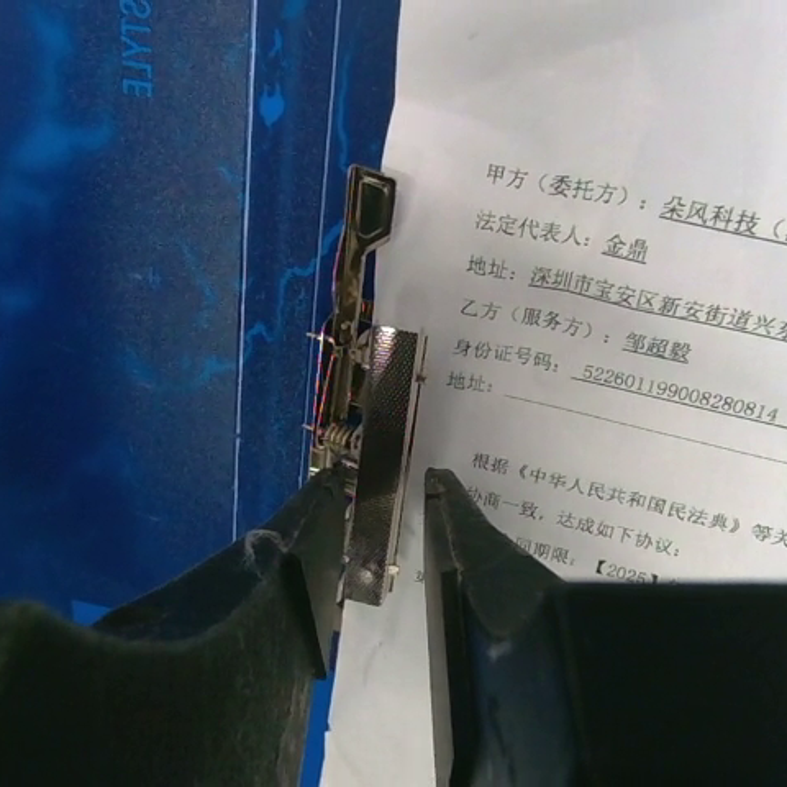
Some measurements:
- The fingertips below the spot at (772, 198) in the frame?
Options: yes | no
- yes
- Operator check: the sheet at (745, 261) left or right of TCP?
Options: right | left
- right
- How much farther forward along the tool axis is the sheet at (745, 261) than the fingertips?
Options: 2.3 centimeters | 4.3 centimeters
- 2.3 centimeters
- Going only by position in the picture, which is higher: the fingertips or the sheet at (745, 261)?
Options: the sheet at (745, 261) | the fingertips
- the sheet at (745, 261)
